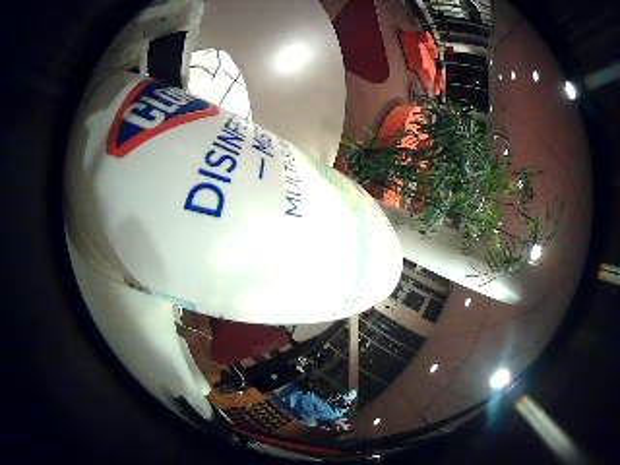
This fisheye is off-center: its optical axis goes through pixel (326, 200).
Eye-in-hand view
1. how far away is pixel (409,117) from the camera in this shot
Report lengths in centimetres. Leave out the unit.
199.1
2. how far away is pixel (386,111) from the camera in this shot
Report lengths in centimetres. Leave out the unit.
211.5
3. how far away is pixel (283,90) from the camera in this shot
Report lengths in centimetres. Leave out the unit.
27.7
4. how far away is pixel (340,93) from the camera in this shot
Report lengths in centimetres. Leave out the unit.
39.2
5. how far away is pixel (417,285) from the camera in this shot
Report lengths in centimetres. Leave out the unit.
406.2
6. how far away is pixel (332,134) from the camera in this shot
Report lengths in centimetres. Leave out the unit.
42.5
